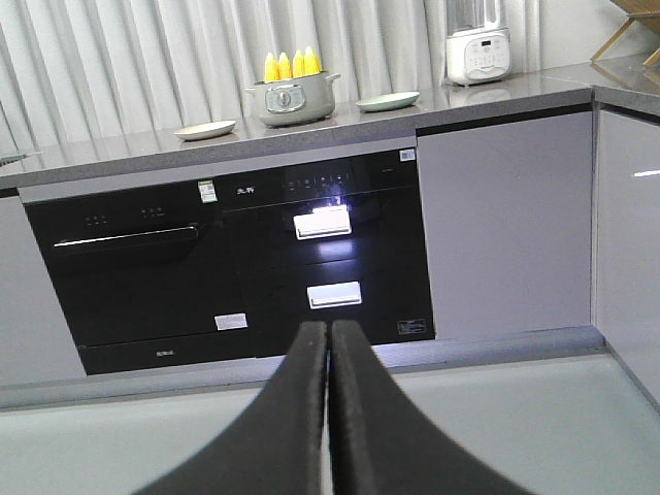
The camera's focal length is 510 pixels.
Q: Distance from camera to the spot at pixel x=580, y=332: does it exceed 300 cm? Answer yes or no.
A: No.
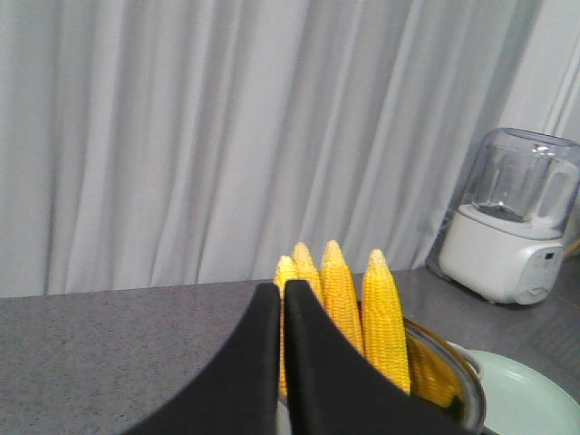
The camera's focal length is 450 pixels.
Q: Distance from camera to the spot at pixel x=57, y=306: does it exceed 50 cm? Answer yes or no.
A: Yes.
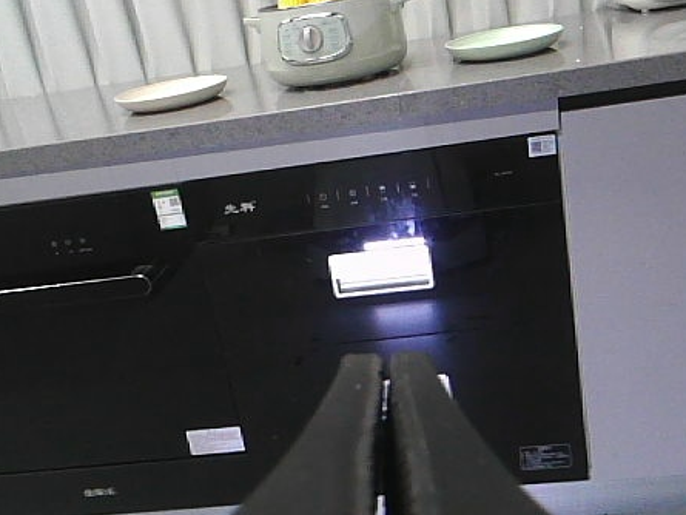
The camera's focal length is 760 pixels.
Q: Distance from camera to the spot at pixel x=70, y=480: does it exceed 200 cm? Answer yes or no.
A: No.
